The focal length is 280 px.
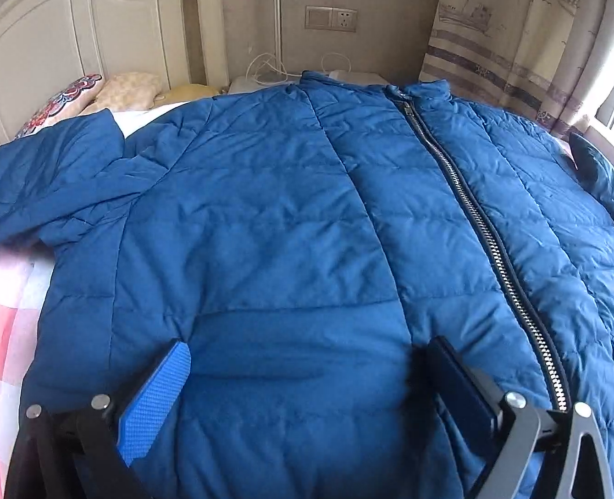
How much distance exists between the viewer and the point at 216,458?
0.075 meters

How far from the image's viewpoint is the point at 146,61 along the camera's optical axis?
64.9 cm

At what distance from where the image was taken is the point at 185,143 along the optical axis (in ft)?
0.635

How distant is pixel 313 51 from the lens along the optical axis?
0.788 m

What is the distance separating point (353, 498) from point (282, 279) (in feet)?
0.310

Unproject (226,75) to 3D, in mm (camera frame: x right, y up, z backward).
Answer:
(-259, 567, -772)

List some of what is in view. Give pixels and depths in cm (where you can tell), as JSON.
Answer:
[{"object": "white headboard", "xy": [57, 30]}, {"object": "zipper", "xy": [484, 218], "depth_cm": 15.7}, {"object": "blue quilted jacket", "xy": [286, 218], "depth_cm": 14.8}, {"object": "curtain", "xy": [506, 48]}]

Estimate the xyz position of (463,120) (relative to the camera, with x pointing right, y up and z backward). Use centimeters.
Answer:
(16.3, 13.8, -24.4)

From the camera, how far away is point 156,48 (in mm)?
629

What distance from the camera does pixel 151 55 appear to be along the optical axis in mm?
641

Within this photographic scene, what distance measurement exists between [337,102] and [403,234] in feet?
0.571

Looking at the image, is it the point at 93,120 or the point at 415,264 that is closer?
the point at 415,264

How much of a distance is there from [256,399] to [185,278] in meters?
0.064

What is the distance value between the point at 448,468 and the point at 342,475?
42 mm

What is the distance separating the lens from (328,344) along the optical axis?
0.104 m

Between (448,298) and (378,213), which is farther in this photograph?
(378,213)

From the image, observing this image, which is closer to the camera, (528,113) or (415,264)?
(415,264)

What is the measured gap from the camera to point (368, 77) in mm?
813
